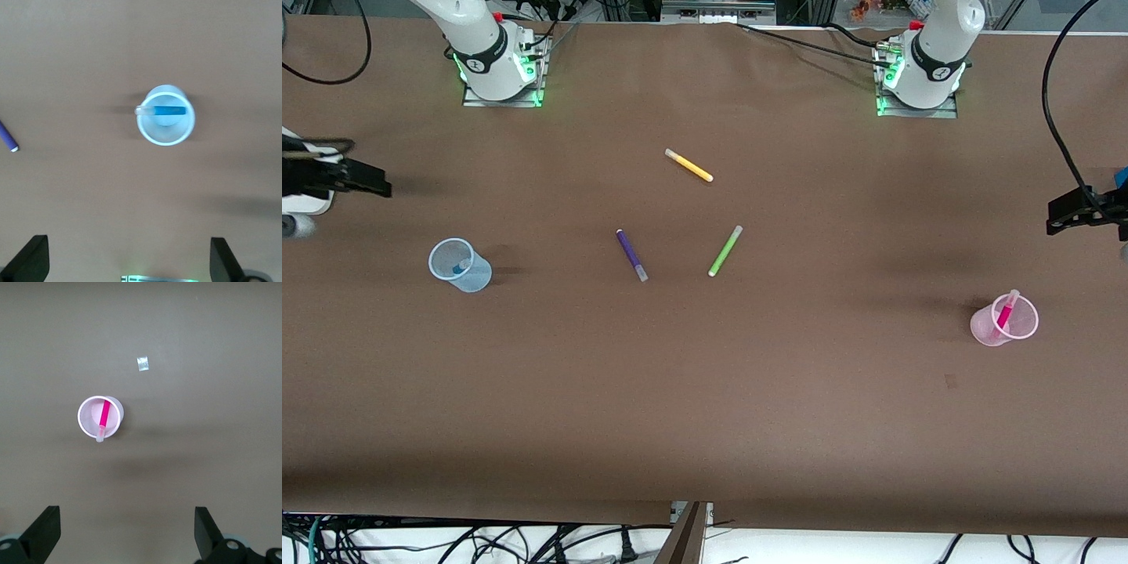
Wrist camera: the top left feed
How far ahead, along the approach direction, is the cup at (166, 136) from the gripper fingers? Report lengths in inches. 12.5
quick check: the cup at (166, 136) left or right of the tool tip right
